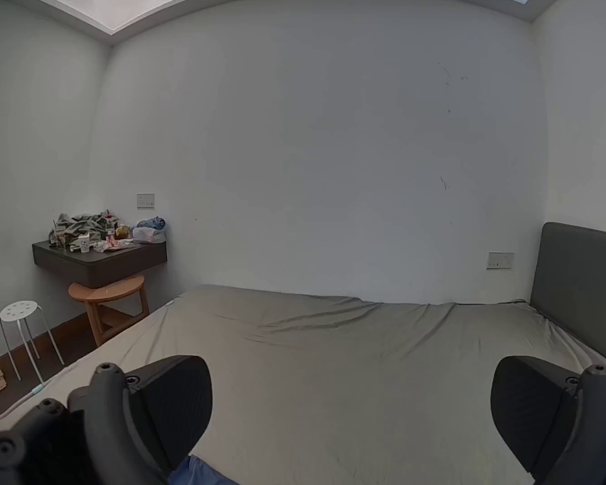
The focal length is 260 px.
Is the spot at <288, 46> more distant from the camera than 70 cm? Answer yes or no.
yes
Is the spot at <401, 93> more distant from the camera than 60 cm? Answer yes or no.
yes
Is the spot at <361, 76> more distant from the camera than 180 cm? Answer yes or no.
no
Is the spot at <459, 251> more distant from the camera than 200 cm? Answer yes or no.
no
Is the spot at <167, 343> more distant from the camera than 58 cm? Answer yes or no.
yes
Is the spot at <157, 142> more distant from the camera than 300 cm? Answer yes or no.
no
